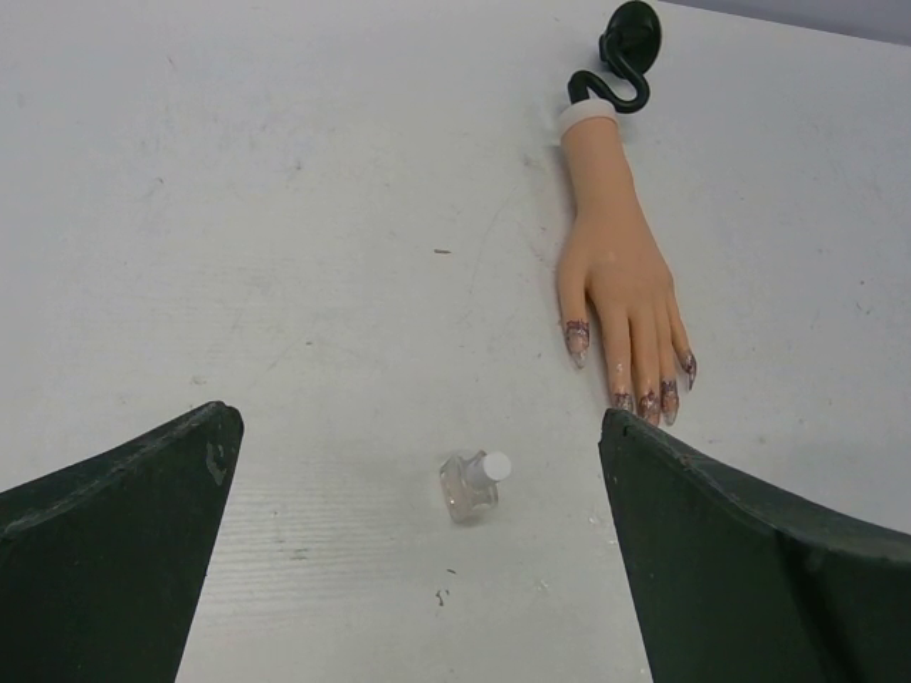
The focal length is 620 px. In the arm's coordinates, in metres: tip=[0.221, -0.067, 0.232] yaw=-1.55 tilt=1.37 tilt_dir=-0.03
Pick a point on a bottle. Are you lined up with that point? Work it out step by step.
Bottle: pixel (473, 470)
Going straight down, the gripper lands at: (329, 557)
Error right in the image: about 0.069 m
Error up in the image: about 0.041 m
Image right, in the arm's axes = (cos(yaw), sin(yaw)) = (cos(-1.55), sin(-1.55)) = (0.021, -1.000)
Image up, in the arm's axes = (-sin(yaw), cos(yaw)) = (1.000, 0.021)
Move = error right * image right + error up * image up = 0.069 * (0.021, -1.000) + 0.041 * (1.000, 0.021) = (0.042, -0.068) m
New position = tip + move = (0.221, -0.067) + (0.042, -0.068) = (0.263, -0.135) m
Distance to move = sqrt(0.042^2 + (-0.068)^2) = 0.080 m
Lined up (within 0.02 m)? 0.080 >= 0.02, so no
